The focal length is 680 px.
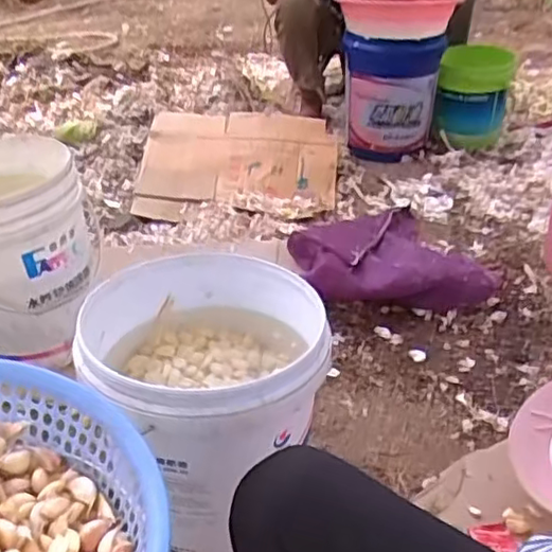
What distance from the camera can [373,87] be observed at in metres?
2.176

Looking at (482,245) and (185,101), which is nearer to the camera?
(482,245)

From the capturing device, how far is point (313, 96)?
2533 mm

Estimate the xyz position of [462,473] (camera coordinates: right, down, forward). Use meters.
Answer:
(0.293, 0.310, 1.048)

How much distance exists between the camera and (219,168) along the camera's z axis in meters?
2.012

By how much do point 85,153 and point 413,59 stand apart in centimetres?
106.8

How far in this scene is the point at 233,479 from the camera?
0.803m

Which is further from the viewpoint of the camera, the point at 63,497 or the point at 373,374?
the point at 373,374

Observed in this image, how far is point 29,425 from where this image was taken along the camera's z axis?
62.3 cm

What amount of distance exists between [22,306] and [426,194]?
3.976ft

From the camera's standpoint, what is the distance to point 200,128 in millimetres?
2122

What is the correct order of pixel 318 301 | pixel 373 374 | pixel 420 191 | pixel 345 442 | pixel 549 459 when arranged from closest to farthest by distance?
pixel 318 301, pixel 549 459, pixel 345 442, pixel 373 374, pixel 420 191

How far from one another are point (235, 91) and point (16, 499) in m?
2.159

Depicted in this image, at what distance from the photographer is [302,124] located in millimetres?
2177

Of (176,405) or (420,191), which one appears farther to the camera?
(420,191)

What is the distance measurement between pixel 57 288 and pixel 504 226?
45.96 inches

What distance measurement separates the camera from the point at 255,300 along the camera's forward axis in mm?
977

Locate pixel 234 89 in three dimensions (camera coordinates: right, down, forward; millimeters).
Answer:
(-150, -672, 2581)

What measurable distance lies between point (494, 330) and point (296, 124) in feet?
3.344

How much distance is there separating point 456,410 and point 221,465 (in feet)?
1.818

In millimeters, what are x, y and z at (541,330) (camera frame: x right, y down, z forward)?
(550, 113, 1410)

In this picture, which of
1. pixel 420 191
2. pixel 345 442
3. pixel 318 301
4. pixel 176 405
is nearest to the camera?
pixel 176 405

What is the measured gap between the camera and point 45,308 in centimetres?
125.9
